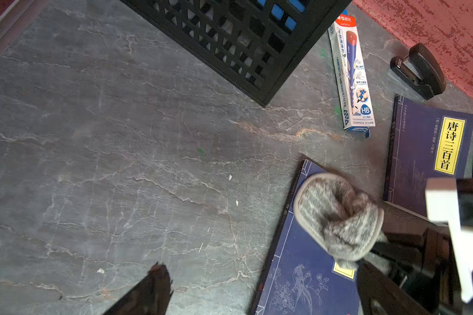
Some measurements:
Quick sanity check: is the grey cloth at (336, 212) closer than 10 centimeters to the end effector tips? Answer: no
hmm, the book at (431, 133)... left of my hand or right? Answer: right
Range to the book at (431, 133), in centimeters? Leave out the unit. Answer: 33.5
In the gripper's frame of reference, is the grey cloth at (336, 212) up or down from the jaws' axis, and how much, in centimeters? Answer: down 6.4
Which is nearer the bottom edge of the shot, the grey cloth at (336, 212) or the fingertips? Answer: the fingertips
